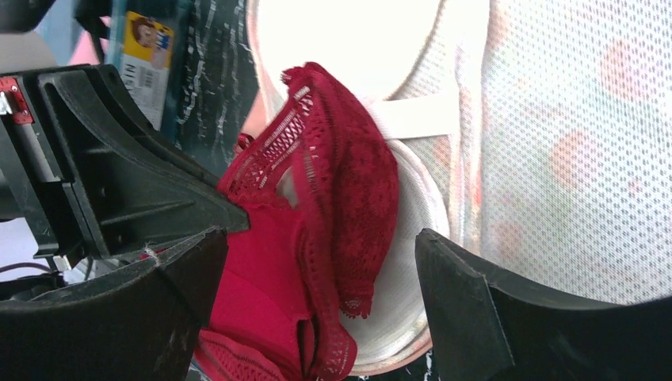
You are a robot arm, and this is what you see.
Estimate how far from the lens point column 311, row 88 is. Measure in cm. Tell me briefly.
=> Relative to the camera, point column 311, row 88 sits at a depth of 17 centimeters.
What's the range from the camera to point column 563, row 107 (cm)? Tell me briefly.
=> The camera sees point column 563, row 107 at a depth of 17 centimeters.
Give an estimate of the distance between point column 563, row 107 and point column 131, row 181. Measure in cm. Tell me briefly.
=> The Euclidean distance from point column 563, row 107 to point column 131, row 181 measures 23 centimeters.
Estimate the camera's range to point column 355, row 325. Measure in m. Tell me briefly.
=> From where the picture was taken, point column 355, row 325 is about 0.21 meters away.
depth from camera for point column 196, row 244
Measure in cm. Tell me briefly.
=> Measured from the camera, point column 196, row 244 is 12 centimeters away.
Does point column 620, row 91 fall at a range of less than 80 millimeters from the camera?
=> No
